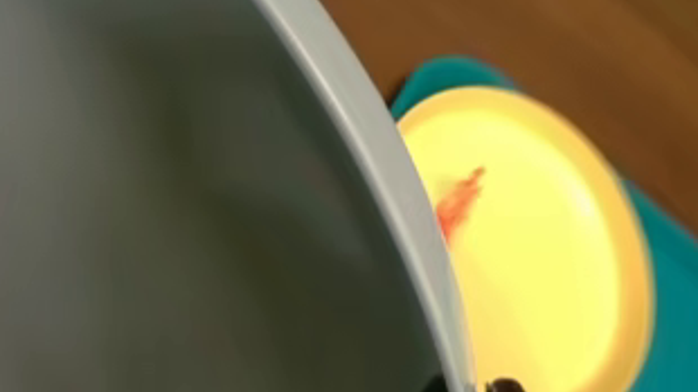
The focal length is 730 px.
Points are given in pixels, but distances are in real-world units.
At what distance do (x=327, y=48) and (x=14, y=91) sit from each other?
0.068 metres

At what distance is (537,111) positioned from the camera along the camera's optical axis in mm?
430

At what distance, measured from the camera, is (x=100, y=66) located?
127mm

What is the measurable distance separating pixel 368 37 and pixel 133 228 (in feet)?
0.972

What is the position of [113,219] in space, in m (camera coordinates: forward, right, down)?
(0.138, -0.041, 0.004)

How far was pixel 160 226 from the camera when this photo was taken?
134 mm

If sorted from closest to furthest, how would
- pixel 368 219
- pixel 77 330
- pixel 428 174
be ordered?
pixel 368 219
pixel 77 330
pixel 428 174

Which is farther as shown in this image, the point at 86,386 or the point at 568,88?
the point at 568,88

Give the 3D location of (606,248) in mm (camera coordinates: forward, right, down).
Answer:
(421, 154, 32)

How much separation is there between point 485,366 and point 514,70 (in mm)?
195

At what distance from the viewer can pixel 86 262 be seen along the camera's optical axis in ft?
0.472

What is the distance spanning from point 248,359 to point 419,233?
51mm

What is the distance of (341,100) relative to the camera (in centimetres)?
9.4

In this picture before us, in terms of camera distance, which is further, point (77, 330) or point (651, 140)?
point (651, 140)

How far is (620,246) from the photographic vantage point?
421mm

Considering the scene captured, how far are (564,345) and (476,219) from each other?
83mm

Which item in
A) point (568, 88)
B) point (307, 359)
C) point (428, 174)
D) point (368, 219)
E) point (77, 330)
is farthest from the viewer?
point (568, 88)

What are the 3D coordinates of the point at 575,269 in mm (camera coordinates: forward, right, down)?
(412, 131, 43)

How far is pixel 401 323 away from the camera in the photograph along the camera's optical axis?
0.113 m

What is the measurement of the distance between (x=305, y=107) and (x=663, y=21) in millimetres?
535

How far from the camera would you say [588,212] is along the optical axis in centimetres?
42.7

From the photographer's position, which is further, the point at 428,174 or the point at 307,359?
the point at 428,174

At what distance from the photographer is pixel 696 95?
54.7 centimetres
